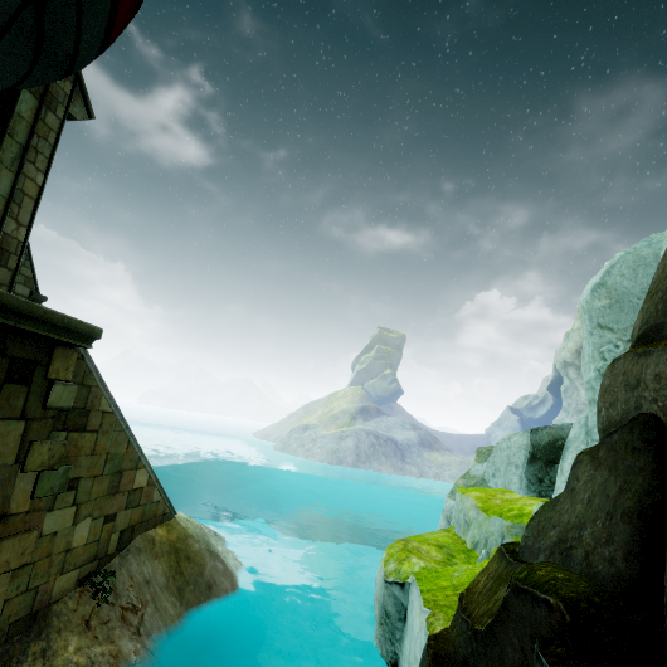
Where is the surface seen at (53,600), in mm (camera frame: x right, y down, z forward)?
(-4394, 4194, 6059)

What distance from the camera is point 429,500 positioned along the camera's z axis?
3974 centimetres

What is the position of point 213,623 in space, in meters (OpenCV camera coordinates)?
(-2.57, 6.19, 8.33)

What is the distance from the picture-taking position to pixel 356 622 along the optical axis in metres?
9.97

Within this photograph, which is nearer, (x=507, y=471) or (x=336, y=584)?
(x=507, y=471)

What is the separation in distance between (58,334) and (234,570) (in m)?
8.07

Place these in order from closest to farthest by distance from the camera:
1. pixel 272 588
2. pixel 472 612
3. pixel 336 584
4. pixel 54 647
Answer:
pixel 472 612
pixel 54 647
pixel 272 588
pixel 336 584

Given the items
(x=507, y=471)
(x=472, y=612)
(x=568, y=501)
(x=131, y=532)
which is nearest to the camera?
(x=568, y=501)

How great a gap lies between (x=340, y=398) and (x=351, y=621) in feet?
211

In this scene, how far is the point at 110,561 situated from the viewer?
24.1 ft

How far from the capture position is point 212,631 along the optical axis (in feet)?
26.9

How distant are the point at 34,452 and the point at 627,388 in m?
6.79

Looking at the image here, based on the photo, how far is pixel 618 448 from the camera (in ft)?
8.57

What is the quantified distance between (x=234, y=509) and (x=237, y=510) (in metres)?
0.38

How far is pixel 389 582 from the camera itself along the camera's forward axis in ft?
17.8

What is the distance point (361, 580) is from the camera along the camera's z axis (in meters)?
12.0

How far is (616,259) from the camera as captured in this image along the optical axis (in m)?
7.21

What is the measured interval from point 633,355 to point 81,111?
10378 millimetres

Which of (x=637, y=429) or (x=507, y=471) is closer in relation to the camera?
(x=637, y=429)

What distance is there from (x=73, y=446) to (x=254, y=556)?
840 centimetres

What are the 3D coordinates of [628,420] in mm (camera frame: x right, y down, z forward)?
(1911, 572, 2658)

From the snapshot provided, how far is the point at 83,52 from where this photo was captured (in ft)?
8.55

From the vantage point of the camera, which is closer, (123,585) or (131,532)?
(123,585)
